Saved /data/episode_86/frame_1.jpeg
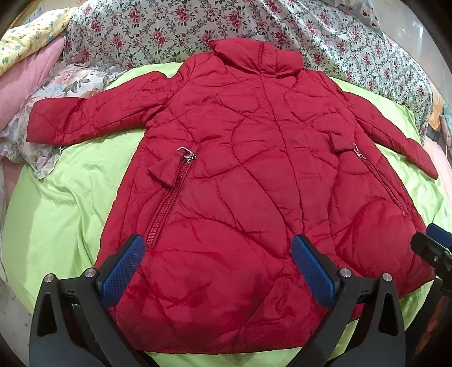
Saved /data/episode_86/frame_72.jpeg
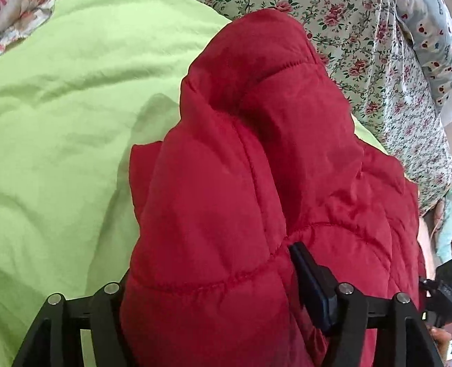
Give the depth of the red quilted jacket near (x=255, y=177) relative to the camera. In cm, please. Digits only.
9.7
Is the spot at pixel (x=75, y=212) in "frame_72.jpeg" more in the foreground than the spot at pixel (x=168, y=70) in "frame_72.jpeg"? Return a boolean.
True
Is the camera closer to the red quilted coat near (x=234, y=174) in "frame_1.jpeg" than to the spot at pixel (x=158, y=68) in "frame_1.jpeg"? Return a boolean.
True
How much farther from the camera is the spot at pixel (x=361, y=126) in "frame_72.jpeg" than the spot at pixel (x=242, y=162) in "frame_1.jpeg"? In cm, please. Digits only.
26.8
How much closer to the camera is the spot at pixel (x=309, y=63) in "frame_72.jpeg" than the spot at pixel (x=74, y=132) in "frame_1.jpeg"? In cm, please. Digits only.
18.1
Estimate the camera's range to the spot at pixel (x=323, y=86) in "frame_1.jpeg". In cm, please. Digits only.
33.9
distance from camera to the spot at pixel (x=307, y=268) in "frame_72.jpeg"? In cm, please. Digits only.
8.6
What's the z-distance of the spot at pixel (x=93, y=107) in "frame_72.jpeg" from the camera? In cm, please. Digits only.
15.4
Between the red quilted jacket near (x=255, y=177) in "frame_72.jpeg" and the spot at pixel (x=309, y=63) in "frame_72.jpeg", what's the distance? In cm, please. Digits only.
9.2
